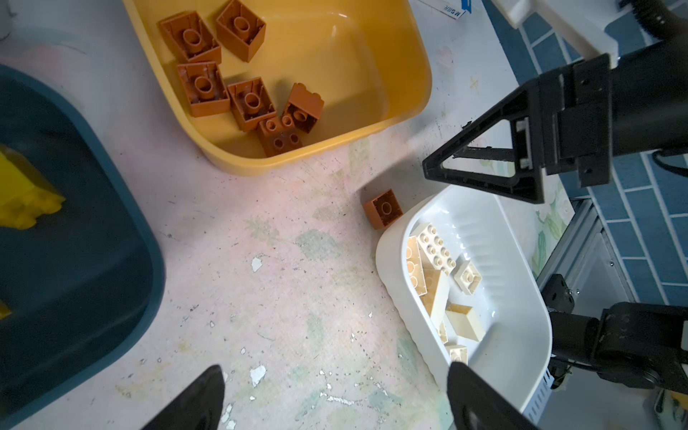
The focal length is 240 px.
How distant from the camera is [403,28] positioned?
0.822 feet

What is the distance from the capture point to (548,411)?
398 mm

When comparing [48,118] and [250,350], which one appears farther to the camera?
[250,350]

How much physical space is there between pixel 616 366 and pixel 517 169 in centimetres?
33.5

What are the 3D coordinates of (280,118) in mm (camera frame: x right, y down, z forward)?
(-51, -96, 222)

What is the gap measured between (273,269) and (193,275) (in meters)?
0.067

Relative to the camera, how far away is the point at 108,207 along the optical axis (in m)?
0.182

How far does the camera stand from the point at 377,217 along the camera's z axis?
26.4 cm

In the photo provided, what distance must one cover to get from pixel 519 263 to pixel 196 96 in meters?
0.383

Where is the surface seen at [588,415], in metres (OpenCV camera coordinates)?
(0.476, 0.323, 0.452)

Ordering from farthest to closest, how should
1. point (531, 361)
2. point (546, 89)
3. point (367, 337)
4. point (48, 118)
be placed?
point (531, 361) → point (367, 337) → point (48, 118) → point (546, 89)

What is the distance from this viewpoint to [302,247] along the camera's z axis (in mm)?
247

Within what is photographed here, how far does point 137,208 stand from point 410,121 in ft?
1.012

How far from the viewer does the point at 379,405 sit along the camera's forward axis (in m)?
0.270

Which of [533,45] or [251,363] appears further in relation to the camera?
[533,45]

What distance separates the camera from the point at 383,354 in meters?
0.278

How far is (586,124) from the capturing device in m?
0.131
